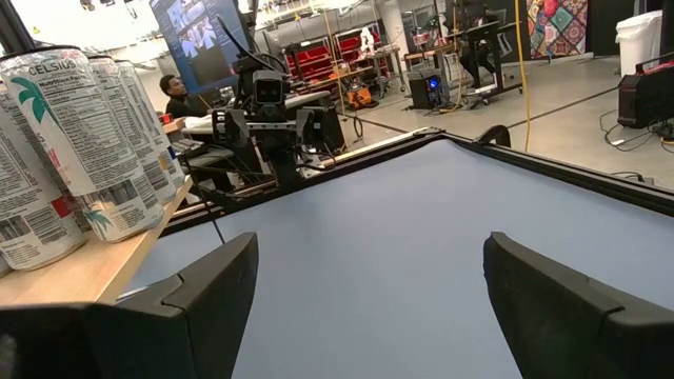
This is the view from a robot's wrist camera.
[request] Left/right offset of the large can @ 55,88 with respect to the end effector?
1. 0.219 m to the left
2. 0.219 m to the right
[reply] 1
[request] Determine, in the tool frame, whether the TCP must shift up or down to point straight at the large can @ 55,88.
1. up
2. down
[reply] 1
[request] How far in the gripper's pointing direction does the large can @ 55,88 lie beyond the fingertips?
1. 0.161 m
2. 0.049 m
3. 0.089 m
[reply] 1
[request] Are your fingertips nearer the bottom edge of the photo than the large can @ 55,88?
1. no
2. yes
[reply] 2
